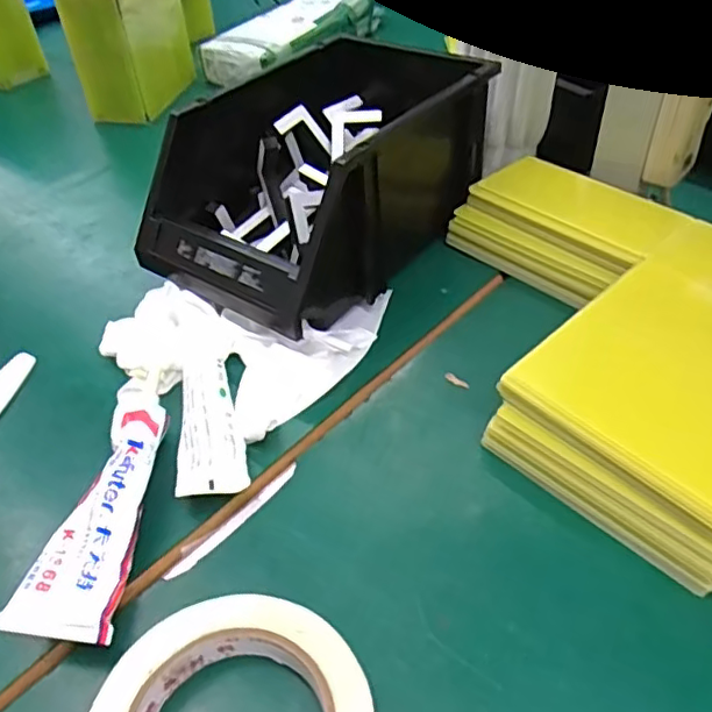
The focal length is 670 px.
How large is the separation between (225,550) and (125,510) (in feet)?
0.179

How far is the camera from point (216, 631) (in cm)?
29.3

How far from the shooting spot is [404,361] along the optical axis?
0.443 m

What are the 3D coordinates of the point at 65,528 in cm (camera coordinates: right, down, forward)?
(-14.4, 8.6, 33.0)

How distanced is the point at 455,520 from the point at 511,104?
336 millimetres

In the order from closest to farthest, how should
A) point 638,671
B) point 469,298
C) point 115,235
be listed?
point 638,671 → point 469,298 → point 115,235

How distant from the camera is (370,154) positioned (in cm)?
40.4

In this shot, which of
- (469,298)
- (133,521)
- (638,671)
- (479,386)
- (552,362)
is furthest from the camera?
(469,298)

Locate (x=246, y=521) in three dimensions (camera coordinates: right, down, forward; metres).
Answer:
(-0.059, 0.089, 0.356)

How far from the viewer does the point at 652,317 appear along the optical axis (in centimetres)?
39.6

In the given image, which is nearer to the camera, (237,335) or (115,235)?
(237,335)

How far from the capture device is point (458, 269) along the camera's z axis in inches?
20.08

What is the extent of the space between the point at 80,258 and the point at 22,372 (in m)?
0.140

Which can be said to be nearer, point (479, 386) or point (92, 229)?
point (479, 386)

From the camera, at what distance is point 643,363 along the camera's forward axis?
1.253 feet

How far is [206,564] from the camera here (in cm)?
33.8

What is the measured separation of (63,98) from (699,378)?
0.776m

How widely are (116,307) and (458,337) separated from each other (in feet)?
0.837

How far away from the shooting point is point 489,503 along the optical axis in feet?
1.196

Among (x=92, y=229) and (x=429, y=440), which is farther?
(x=92, y=229)

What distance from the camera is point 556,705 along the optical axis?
289mm

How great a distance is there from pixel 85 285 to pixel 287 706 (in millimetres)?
361

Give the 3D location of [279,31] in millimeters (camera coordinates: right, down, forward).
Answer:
(-91, -389, 799)
